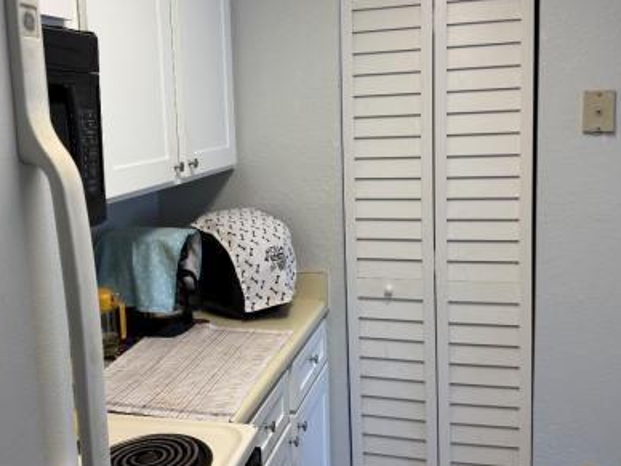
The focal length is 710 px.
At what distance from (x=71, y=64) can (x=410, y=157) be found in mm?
1224

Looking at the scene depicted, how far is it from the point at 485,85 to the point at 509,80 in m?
0.07

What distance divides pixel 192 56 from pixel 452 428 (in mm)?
1431

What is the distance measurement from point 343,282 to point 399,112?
0.58m

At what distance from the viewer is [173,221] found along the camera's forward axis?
245cm

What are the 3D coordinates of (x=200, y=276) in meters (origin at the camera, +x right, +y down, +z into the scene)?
(-0.32, 0.13, 2.07)

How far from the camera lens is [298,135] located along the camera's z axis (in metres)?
2.28

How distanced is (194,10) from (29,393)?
158 centimetres

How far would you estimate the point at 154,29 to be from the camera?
176 cm

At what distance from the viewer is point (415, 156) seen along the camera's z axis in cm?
221

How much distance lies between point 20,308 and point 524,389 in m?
1.95

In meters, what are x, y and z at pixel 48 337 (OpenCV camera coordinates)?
(-0.23, 0.09, 0.62)

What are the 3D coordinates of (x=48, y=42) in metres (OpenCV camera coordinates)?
(-0.44, -0.32, 1.18)

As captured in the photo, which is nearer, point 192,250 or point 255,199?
point 192,250

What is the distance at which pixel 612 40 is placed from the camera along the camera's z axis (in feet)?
6.57

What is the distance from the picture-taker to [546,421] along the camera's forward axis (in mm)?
2239

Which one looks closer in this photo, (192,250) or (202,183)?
(192,250)

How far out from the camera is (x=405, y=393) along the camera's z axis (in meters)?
2.36

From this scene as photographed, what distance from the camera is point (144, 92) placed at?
171cm

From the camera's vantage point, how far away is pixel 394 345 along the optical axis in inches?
92.4

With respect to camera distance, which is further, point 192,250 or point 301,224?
point 301,224
